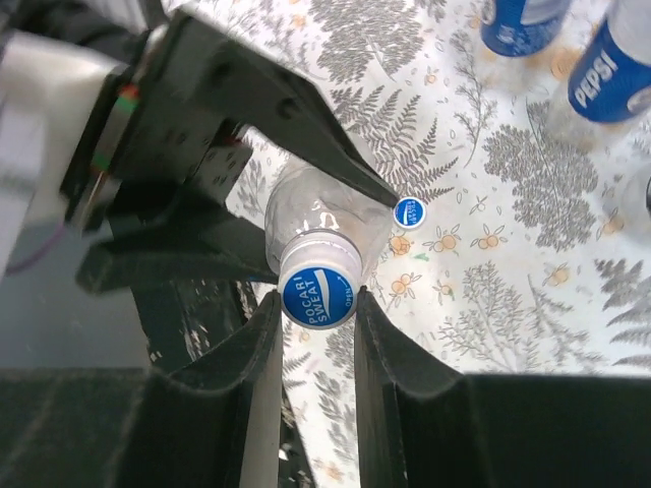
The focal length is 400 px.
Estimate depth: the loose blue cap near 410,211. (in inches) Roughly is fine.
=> I'd say 14 inches.
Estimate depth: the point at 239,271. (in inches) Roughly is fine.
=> I'd say 7 inches.
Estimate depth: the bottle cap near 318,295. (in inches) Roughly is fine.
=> I'd say 6 inches.
